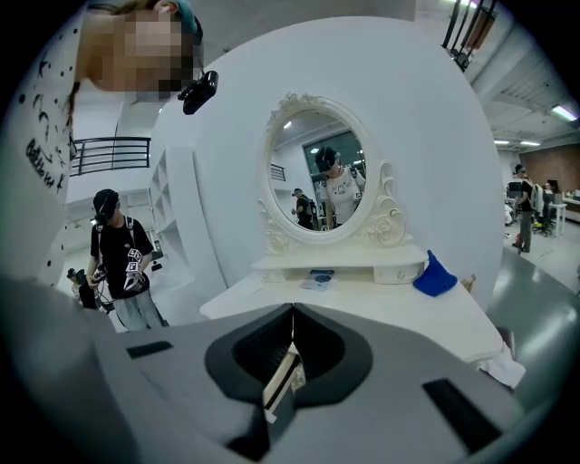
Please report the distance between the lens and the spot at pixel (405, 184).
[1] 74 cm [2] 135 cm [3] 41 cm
3
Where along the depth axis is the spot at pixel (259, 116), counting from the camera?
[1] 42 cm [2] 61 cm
2
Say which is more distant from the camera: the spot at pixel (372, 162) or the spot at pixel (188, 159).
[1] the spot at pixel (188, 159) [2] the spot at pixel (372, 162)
1
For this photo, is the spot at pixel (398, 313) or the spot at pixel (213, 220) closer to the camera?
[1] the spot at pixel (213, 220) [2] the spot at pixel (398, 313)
2
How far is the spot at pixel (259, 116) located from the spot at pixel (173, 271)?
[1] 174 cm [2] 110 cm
1
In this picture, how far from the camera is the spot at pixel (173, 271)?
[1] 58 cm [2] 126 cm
2
